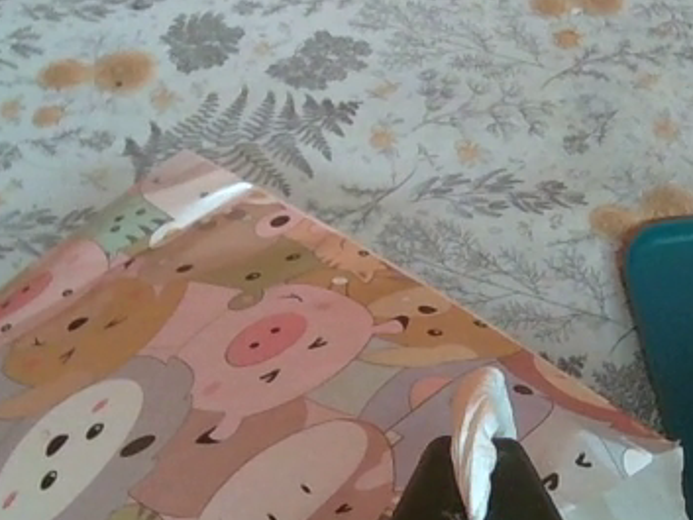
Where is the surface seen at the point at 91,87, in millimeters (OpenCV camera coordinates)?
(-173, -120, 548)

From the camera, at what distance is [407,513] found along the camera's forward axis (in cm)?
7.4

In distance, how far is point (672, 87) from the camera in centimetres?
51.4

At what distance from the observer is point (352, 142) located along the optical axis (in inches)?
19.98

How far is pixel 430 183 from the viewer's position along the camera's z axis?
1.593ft

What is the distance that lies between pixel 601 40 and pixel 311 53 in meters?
0.214

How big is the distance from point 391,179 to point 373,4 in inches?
6.58

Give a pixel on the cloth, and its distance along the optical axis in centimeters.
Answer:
(419, 95), 52.5 centimeters

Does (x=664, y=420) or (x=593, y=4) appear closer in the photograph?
(x=664, y=420)

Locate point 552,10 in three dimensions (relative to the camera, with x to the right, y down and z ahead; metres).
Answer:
(0.157, -0.191, 0.561)

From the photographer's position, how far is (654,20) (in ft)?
1.801

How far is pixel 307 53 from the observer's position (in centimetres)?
55.3

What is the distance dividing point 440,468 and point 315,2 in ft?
1.789

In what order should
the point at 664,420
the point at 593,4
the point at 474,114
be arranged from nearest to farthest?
the point at 664,420, the point at 474,114, the point at 593,4

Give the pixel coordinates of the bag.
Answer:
(163,428)

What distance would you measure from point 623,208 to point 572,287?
0.068 m

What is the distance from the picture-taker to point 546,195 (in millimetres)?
474

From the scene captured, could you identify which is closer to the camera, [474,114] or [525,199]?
[525,199]

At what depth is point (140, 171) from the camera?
50.6 centimetres
